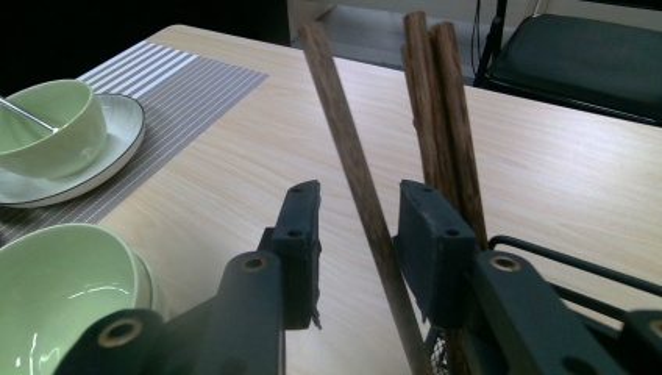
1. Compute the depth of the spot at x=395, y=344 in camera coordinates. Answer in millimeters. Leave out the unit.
238
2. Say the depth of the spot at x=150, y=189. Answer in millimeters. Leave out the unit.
363
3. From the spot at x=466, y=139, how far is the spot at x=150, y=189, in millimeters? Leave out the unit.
342
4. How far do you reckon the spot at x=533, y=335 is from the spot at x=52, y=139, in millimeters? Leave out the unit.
407
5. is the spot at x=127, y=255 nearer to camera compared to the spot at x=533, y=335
no
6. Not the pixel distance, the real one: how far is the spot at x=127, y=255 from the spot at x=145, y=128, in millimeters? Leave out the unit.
274
